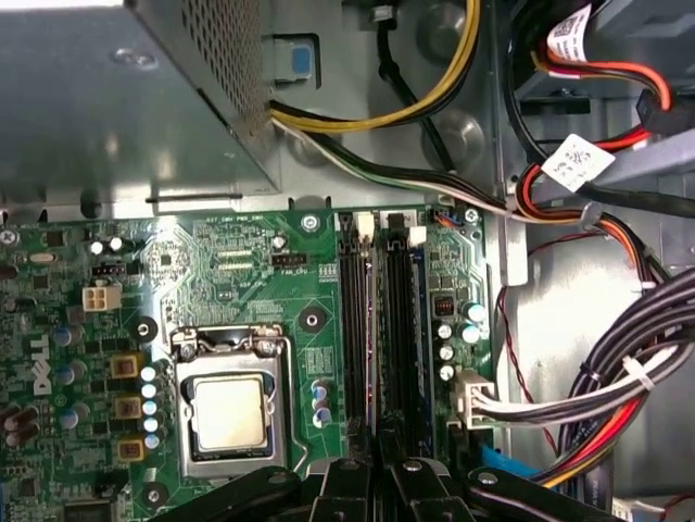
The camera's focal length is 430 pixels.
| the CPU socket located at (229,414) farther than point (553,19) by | 4.4 centimetres |
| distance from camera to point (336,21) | 20.3 centimetres |
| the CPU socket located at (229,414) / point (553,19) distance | 19.6 centimetres |
